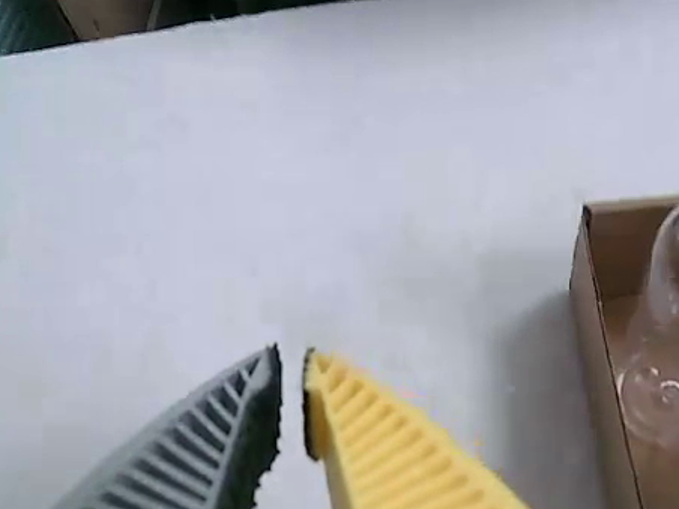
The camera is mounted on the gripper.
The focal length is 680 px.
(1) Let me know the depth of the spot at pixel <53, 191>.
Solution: Estimated at 0.336 metres.
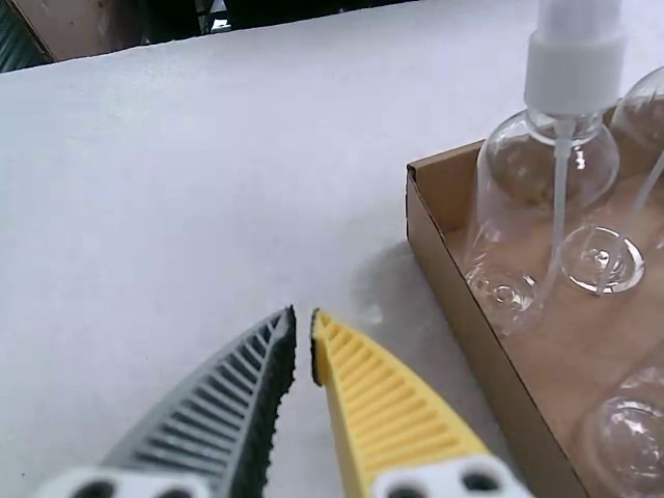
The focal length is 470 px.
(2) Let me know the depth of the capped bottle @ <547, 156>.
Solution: Estimated at 0.141 metres.
